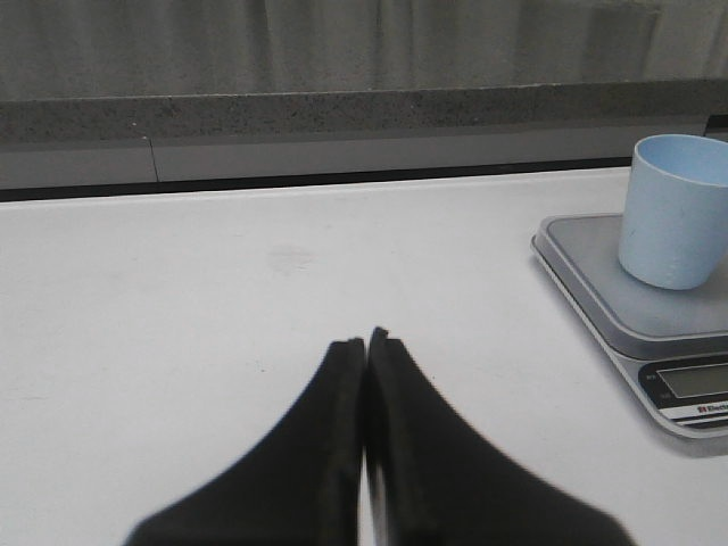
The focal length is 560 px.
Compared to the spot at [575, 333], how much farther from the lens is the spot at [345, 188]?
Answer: 180 mm
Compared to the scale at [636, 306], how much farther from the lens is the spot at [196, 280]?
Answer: 75 mm
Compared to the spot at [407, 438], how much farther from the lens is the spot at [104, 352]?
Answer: 285 mm
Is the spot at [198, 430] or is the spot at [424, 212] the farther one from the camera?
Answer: the spot at [424, 212]
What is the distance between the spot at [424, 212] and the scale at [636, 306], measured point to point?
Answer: 218 mm
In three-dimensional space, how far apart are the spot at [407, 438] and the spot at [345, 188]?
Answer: 496 mm
